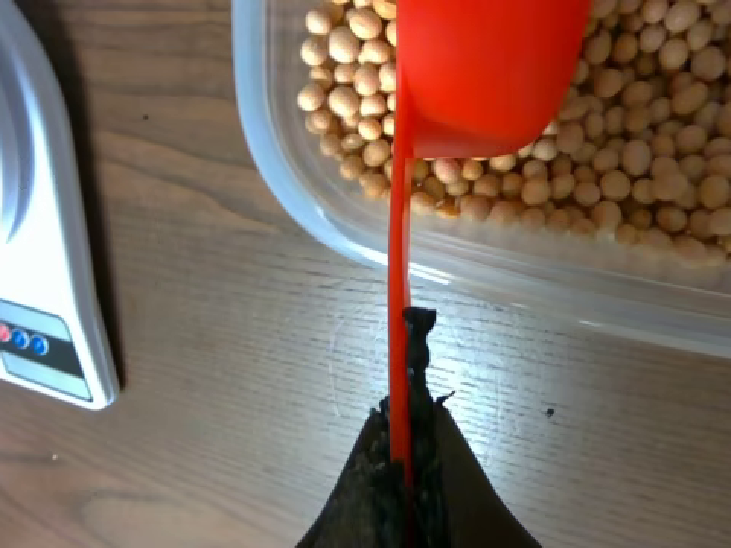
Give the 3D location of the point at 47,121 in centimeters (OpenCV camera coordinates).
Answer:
(-13.3, -6.4, 21.3)

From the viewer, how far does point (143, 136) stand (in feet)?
0.72

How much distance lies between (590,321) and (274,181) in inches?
3.00

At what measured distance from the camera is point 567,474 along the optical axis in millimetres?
192

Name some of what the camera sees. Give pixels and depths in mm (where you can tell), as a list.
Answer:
- clear tub (523,282)
- scale (3,229): 224 mm
- red scoop (483,76): 84 mm
- beans (704,137): 105 mm

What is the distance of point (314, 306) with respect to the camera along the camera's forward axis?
214 mm

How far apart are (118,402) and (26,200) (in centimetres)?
12.4

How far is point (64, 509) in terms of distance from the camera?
1.153 feet

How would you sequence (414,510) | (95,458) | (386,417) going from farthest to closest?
(95,458) > (386,417) > (414,510)

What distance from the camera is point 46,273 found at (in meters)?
0.24

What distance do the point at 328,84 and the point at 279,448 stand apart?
190 mm

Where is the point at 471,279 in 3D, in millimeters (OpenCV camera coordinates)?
(23, 1, 107)

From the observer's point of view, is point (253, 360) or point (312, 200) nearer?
point (312, 200)

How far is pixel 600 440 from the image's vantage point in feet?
0.60

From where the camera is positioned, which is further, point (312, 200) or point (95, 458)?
point (95, 458)

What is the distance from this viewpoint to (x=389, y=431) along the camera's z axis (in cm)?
7.9

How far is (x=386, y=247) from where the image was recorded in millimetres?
112

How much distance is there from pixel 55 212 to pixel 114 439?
14.7 cm
